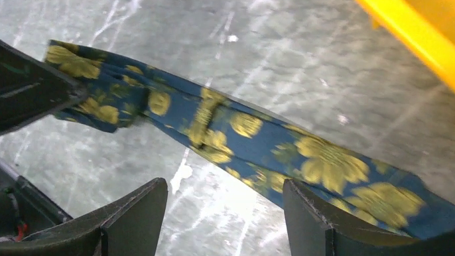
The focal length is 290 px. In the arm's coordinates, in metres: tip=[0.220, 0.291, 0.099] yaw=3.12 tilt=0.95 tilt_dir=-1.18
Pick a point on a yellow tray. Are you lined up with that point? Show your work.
Yellow tray: at (452, 24)
Going straight down, the gripper lands at: (279, 170)
Offset right in the image: about 0.107 m
Offset up in the image: about 0.093 m
Image right, in the arm's axes = (cos(yaw), sin(yaw)) = (cos(3.12), sin(3.12)) = (-1.000, 0.022)
Image up, in the arm's axes = (-sin(yaw), cos(yaw)) = (-0.022, -1.000)
Move = offset right * image right + offset up * image up = 0.107 * (-1.000, 0.022) + 0.093 * (-0.022, -1.000) = (-0.109, -0.091) m
New position = tip + move = (0.220, 0.291) + (-0.109, -0.091) = (0.111, 0.200) m
Length of the move = sqrt((-0.109)^2 + (-0.091)^2) = 0.142 m
Lined up (within 0.02 m)? 0.142 >= 0.02, so no
